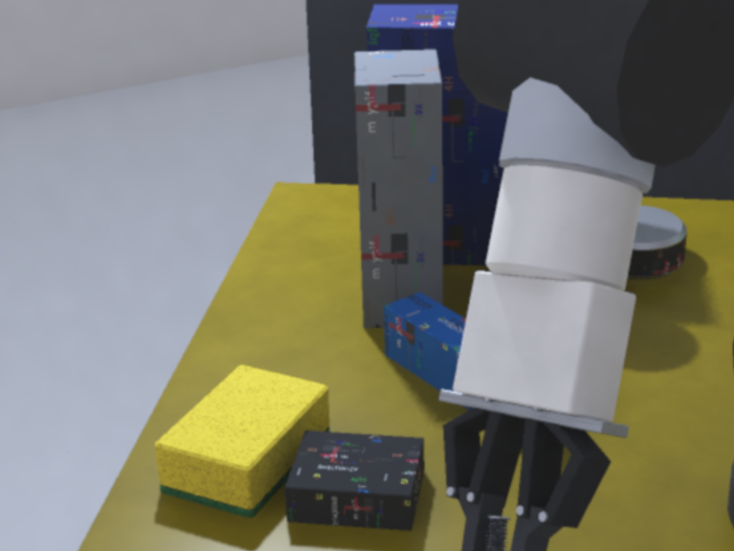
Between the box at pixel (398, 177) and the sponge at pixel (240, 440), the one that comes first in depth is the sponge.
Of pixel (243, 478) and pixel (548, 437), the camera is closer to pixel (548, 437).
Pixel (409, 506) has a depth from the camera of 93.9 centimetres.
In the comparison between pixel (325, 77) and pixel (605, 23), the closer to the camera is pixel (605, 23).
